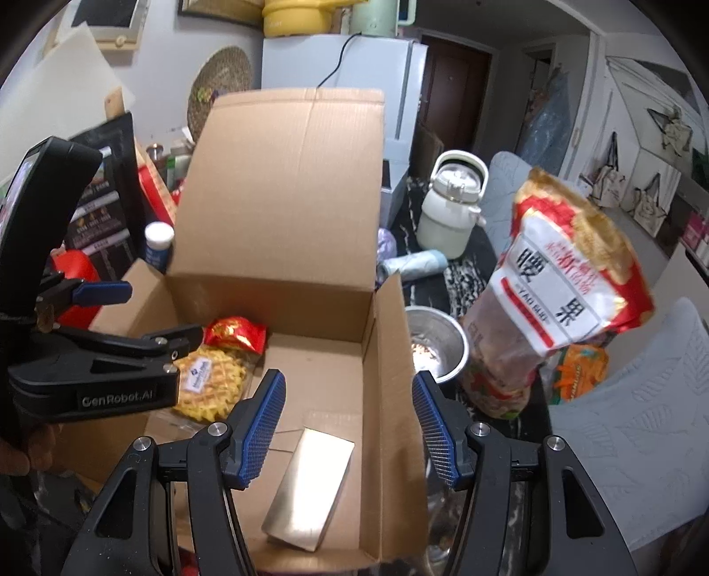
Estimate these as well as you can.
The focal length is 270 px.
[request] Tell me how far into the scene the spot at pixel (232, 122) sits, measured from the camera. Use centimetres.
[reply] 26.1 cm
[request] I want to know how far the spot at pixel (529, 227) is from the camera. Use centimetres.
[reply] 19.9 cm
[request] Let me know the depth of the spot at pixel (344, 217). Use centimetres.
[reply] 26.3 cm
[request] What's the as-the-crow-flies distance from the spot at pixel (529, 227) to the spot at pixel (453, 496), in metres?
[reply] 0.258 m
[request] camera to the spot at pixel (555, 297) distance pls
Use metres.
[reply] 0.182 m
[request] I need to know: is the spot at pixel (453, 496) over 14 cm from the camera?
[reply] yes
